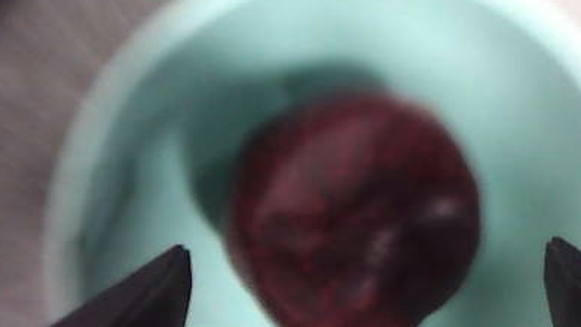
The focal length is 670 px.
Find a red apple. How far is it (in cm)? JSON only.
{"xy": [351, 232], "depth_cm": 13.2}
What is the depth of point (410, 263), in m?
0.135
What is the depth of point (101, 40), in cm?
18.3
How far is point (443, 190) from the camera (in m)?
0.138
